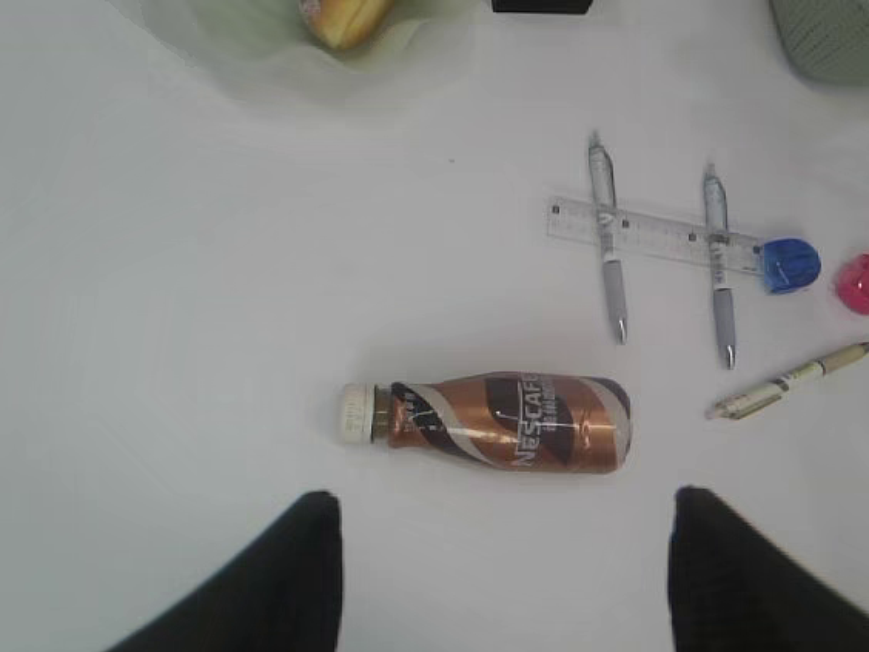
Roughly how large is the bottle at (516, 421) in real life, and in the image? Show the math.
Real span ~ 16.0 cm
Edges: (342, 411), (630, 428)
Span in pixels = sqrt((630 - 342)**2 + (428 - 411)**2) = 289 px
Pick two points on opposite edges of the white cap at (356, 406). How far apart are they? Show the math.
Real span ~ 3.2 cm
Edges: (356, 384), (356, 443)
Span in pixels = 443 - 384 = 59 px
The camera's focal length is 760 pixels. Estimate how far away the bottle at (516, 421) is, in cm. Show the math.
Distance from the camera = focal length * real span / span in pixels = 760 * 16.0 / 289 = 42.1 cm
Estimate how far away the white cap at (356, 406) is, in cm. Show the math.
Distance from the camera = focal length * real span / span in pixels = 760 * 3.2 / 59 = 41.2 cm
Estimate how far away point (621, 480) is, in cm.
47.9
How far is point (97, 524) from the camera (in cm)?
39.9
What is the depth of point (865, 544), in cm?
51.5
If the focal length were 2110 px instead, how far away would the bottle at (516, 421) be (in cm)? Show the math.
Distance from the camera = focal length * real span / span in pixels = 2110 * 16.0 / 289 = 116.8 cm
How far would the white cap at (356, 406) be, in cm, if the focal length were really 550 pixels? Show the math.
Distance from the camera = focal length * real span / span in pixels = 550 * 3.2 / 59 = 29.8 cm
